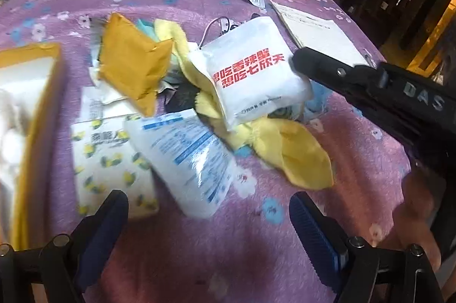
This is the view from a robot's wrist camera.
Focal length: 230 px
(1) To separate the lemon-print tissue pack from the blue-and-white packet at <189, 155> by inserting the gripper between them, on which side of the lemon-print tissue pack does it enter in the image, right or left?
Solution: right
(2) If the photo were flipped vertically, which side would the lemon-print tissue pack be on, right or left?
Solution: left
